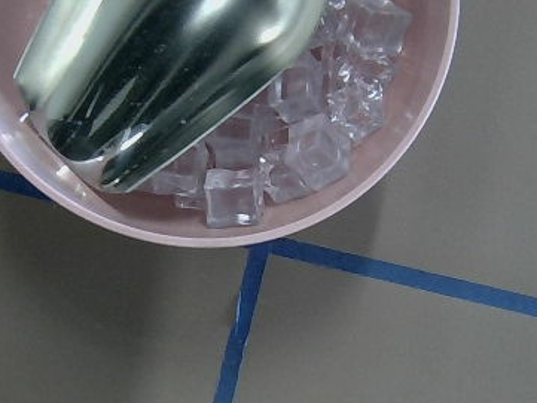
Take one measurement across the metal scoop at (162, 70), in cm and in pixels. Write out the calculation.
Real size ~ 11.2 cm
Edge pixels: (15, 70), (281, 70)
Size in the image = 281 - 15 = 266 px
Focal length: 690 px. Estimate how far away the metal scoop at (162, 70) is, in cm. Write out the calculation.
Depth = focal length * real size / size in the image = 690 * 11.2 / 266 = 29.1 cm
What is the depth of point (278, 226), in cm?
28.1
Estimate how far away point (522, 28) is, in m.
0.37
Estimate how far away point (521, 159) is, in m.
0.37
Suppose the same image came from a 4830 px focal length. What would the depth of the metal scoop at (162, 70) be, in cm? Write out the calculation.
Depth = focal length * real size / size in the image = 4830 * 11.2 / 266 = 203.4 cm
